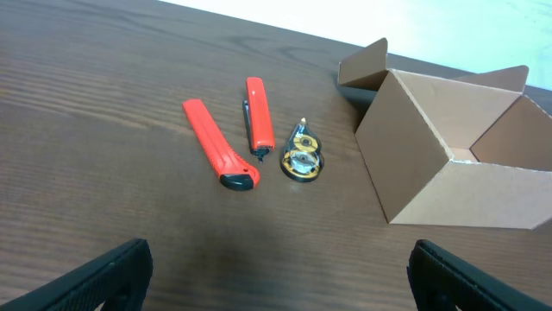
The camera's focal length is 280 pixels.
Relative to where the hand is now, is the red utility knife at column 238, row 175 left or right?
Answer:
left
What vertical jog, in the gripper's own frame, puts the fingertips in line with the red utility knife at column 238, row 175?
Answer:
down 6.1 cm
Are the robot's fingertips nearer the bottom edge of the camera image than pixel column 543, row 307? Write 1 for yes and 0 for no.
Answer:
0
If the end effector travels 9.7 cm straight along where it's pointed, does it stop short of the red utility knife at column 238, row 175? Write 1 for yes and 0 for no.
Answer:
1
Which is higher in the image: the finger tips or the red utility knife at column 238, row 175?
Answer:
the red utility knife at column 238, row 175
